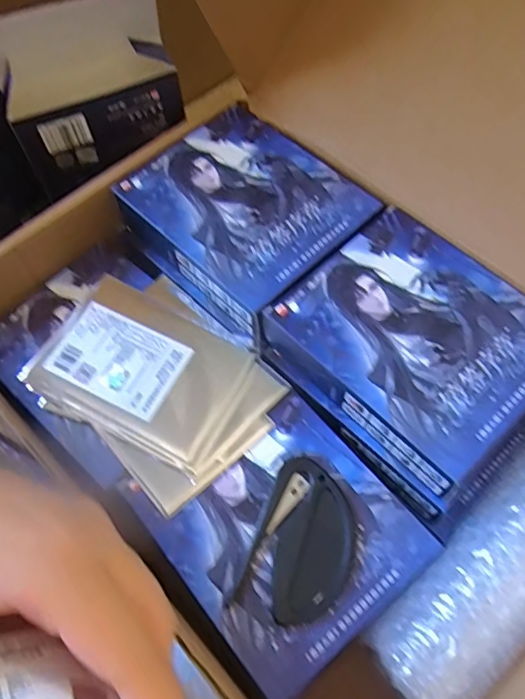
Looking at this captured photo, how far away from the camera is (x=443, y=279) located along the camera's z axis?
283mm

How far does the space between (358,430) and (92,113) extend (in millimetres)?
237

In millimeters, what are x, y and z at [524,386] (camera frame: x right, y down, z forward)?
(120, 17, 254)

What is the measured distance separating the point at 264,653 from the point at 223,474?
0.079 meters

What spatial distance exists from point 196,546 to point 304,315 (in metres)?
0.122

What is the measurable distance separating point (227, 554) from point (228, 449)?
0.050m

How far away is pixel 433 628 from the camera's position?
221mm

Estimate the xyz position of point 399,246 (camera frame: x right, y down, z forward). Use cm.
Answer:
(7.2, -5.5, 29.2)

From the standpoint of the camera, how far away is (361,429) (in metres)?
0.279

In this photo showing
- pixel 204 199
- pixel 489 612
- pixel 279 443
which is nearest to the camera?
pixel 489 612

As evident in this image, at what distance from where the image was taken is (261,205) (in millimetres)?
310

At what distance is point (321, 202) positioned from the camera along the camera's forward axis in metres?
0.308

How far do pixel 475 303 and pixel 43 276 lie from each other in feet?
0.792

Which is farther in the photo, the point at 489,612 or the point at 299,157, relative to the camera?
the point at 299,157

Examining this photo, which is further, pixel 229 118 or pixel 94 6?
pixel 229 118

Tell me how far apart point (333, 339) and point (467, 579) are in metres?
0.119

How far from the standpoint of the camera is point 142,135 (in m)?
0.345

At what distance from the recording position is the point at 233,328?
1.007 ft

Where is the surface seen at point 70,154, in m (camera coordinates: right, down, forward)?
(-0.118, -0.120, 0.341)

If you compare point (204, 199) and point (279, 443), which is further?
point (204, 199)

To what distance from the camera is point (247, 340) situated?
0.995 feet

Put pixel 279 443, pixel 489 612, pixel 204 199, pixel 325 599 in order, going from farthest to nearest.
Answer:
pixel 204 199
pixel 279 443
pixel 325 599
pixel 489 612

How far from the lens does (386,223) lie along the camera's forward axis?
0.983 ft
